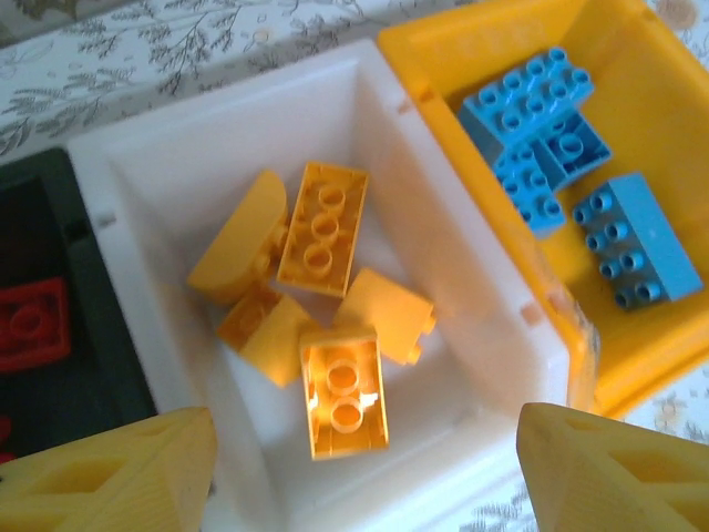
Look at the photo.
Q1. Which side of the red lego located at (31, 320) would I tap, right or left as seen in the image, to move it farther from the orange lego located at (343, 394)?
A1. right

Q2. After releasing the red lego located at (31, 320), which way in the camera image should the wrist move to get to the orange lego located at (343, 394), right or left?
A2. right

